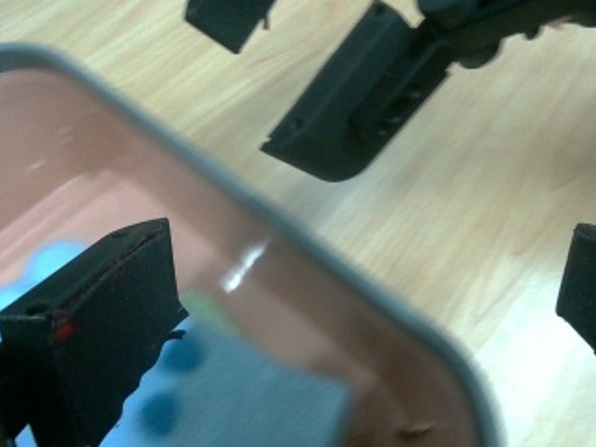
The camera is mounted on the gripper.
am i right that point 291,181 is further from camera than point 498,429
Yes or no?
Yes.
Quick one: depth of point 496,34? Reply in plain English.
About 2.9 inches from the camera.
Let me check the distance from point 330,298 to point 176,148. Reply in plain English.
Close to 3.4 inches.
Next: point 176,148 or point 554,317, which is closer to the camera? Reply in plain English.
That's point 176,148.
